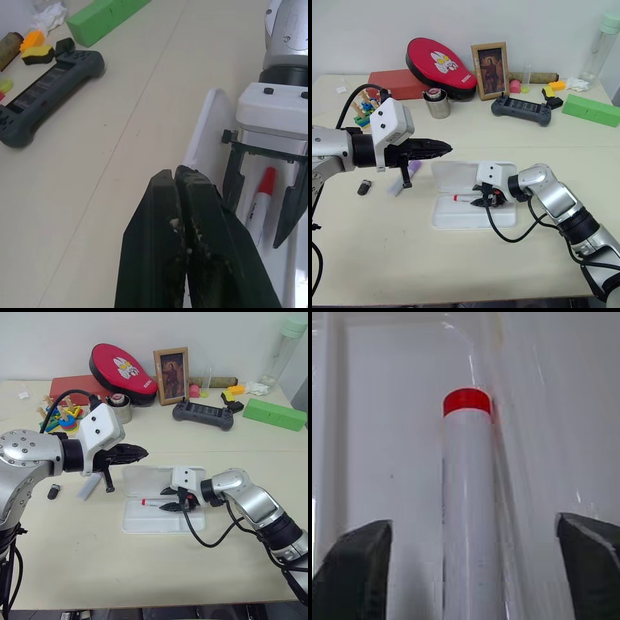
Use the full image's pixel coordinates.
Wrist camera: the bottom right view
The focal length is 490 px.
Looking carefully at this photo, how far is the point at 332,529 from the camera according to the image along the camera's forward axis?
125mm

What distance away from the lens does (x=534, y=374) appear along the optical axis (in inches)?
6.02

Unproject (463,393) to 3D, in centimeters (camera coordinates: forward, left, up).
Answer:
(13.2, 0.1, 1.9)

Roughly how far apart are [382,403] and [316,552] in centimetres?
5.0

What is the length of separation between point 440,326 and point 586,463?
6.7 cm

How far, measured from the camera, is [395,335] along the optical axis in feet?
0.526

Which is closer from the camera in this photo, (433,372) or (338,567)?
(338,567)

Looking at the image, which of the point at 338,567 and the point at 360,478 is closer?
the point at 338,567

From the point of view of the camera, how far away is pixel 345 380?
151mm

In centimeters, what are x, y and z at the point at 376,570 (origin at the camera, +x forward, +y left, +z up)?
(8.0, 1.5, -1.8)

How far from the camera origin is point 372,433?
0.141 metres

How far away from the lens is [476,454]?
0.123 meters

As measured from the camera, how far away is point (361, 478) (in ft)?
0.438

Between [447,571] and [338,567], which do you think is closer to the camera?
[338,567]

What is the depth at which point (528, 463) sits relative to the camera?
136 mm

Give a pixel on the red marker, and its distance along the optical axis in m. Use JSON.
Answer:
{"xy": [472, 508], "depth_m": 0.115}

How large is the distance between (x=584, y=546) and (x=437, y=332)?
9.8cm
